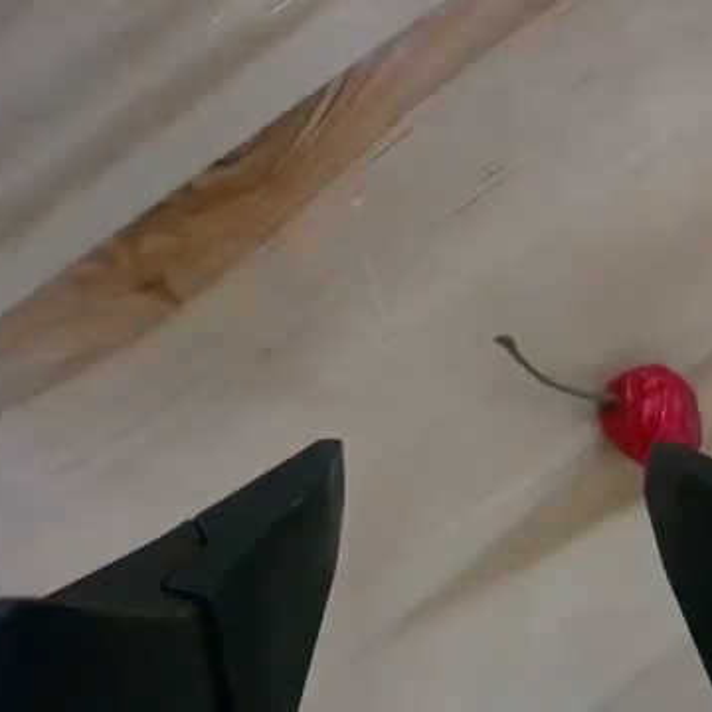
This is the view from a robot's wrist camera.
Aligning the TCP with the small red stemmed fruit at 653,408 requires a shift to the right.
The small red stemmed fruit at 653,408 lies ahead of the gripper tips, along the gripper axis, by 1.1 inches.
